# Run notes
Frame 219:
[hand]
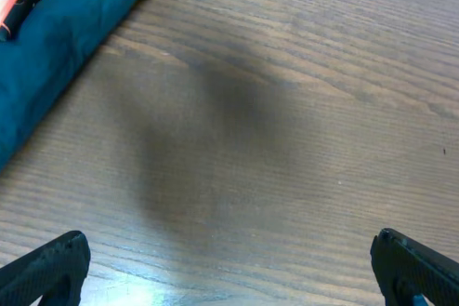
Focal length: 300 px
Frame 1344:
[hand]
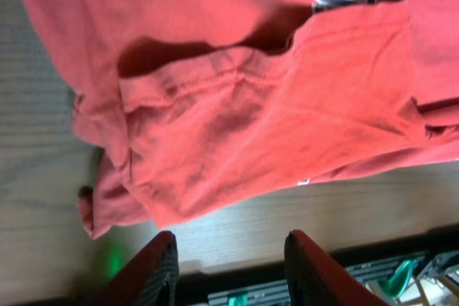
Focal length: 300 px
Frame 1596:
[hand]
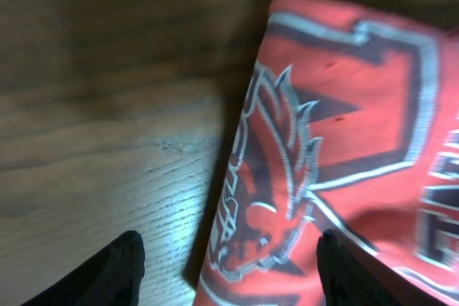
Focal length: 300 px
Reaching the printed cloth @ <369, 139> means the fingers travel 5.7 cm to the right, 1.8 cm up and 3.9 cm forward.
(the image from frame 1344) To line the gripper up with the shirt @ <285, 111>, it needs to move 3.8 cm to the right.
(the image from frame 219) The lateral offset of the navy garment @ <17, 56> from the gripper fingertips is 13.3 cm to the left.
